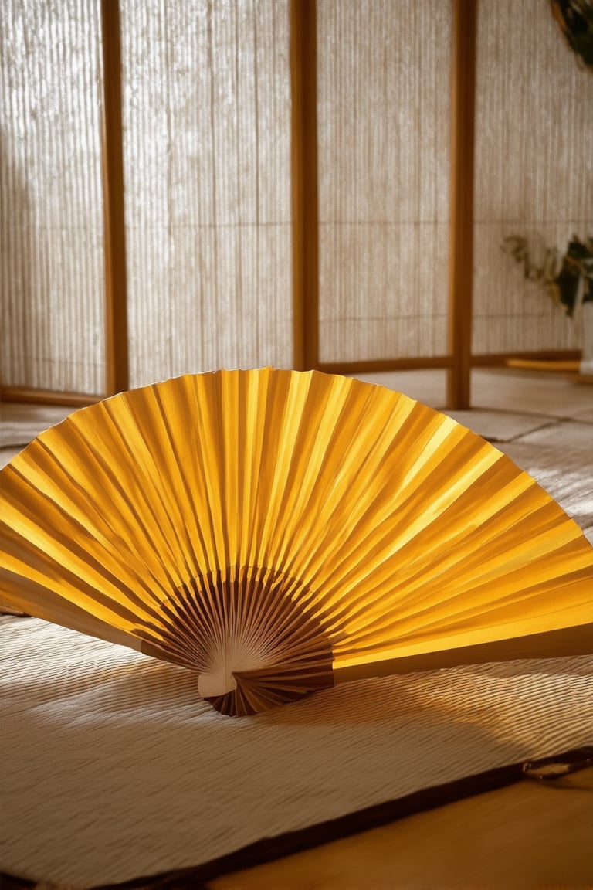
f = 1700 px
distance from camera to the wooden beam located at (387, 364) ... 15.9 feet
